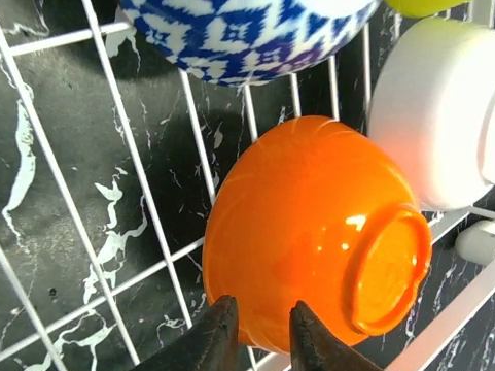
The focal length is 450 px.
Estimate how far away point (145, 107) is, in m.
0.198
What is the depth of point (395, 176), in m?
0.186
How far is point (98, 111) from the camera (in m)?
0.185
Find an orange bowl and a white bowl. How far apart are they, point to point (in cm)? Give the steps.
Orange bowl: at (317, 236), depth ~ 16.3 cm
White bowl: at (454, 101), depth ~ 20.7 cm
Difference in the image plane ~ 9.5 cm
Depth difference = 20.7 - 16.3 = 4.4 cm
Straight-line distance = sqrt(difference in the image plane**2 + depth difference**2) = sqrt(9.5**2 + 4.4**2) = 10.5 cm
